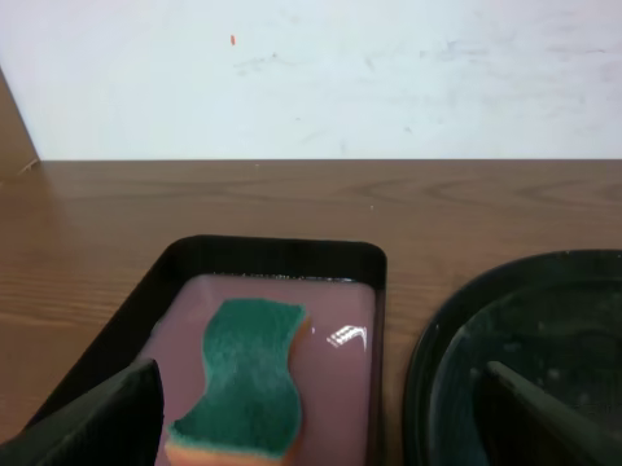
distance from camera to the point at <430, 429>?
24.7 cm
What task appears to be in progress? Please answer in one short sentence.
The gripper appears to be approaching a sponge in order to pick it up.
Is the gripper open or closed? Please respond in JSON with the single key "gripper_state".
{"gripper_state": "open"}
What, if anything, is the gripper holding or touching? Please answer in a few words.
Nothing appears to be held.
